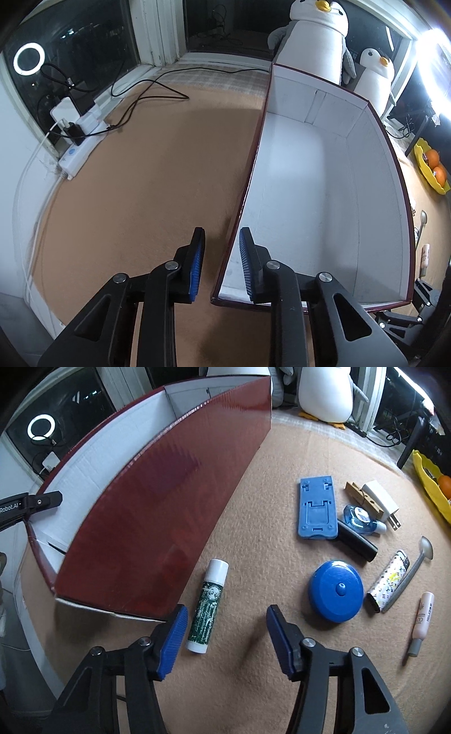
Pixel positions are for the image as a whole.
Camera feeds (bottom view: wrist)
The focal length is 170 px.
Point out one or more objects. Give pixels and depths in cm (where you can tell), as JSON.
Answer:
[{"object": "box", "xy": [158, 514], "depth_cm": 7.9}, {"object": "green-and-white tube", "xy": [207, 607], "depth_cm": 11.9}, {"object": "pink tube", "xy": [423, 621]}, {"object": "spoon", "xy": [411, 570]}, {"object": "blue tape dispenser", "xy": [336, 591], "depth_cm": 11.0}, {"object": "wooden clothespin", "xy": [363, 498], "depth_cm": 13.2}]

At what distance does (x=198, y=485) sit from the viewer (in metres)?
0.103

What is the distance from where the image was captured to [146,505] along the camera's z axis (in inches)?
2.69

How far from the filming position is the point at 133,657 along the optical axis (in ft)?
0.199

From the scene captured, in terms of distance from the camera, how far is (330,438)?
0.203 meters

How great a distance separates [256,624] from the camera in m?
0.123

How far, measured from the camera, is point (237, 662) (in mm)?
114

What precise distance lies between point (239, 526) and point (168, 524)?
0.255 ft

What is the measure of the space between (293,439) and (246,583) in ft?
0.766

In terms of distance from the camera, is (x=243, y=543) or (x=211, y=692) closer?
(x=211, y=692)

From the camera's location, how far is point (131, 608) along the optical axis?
0.265 feet

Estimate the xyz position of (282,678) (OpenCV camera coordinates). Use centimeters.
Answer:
(4.2, 8.7, 10.5)

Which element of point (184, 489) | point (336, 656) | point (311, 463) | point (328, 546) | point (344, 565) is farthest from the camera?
point (311, 463)

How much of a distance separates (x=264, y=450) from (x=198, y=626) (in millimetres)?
222

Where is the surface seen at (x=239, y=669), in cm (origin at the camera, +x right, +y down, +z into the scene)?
(1.0, 7.9, 11.2)

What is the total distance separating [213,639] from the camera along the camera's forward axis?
123 mm

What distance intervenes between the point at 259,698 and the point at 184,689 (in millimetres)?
59

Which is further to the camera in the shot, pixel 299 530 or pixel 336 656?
pixel 299 530
